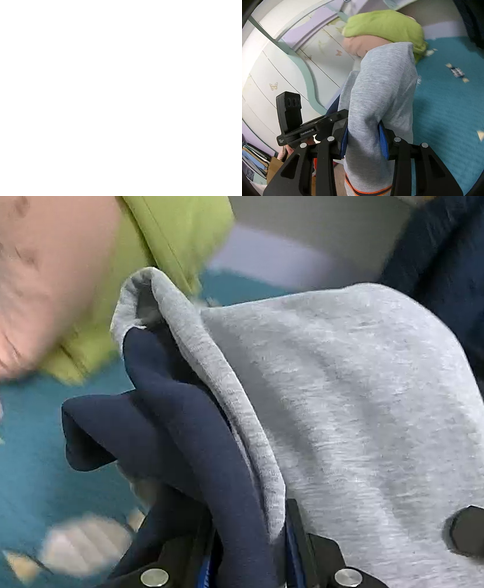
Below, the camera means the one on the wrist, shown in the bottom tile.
Could you estimate how far the sweatshirt at pixel column 356, row 416 is from the camera in m? Format: JSON

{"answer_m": 0.142}

Tell me the distance between the sweatshirt at pixel column 356, row 416 and point column 367, row 485. Measure in m. Format: JSON

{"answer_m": 0.029}

Which one is more in the foreground, point column 414, row 466 or point column 110, row 517? Format: JSON

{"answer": "point column 414, row 466"}

Straight-line distance, point column 476, row 543 to point column 414, row 379 in m? Format: JSON

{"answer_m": 0.076}

Need the closer of point column 435, row 211 and point column 476, row 543 to the camera. Format: JSON

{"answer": "point column 476, row 543"}

how far away is point column 110, row 517 from point column 414, row 466
Measure in m. Format: JSON

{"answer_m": 0.347}

Checking: how far is point column 367, row 485 from my camera right now in m? Format: JSON

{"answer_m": 0.129}

How far back from the lens is point column 28, row 384 in m? Format: JSON

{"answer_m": 0.481}

